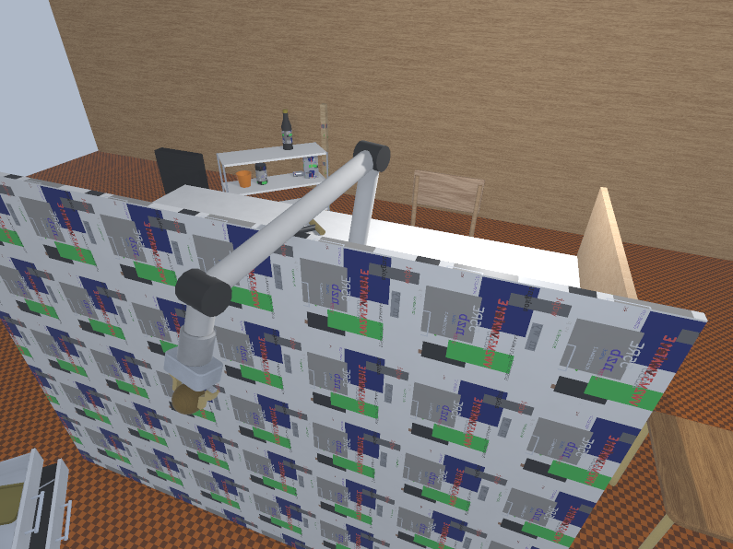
Looking at this photo, is the ball at pixel (x=185, y=400) or the point at (x=313, y=227) farther from where the picture was taken? Reply in plain English.
My answer is the point at (x=313, y=227).
I need to know: is the point at (x=323, y=233) over 1 m from the camera? (Y/N)
Y
Let me know the depth of the point at (x=266, y=419). Reply in plain English.
Roughly 1.22 m from the viewpoint.
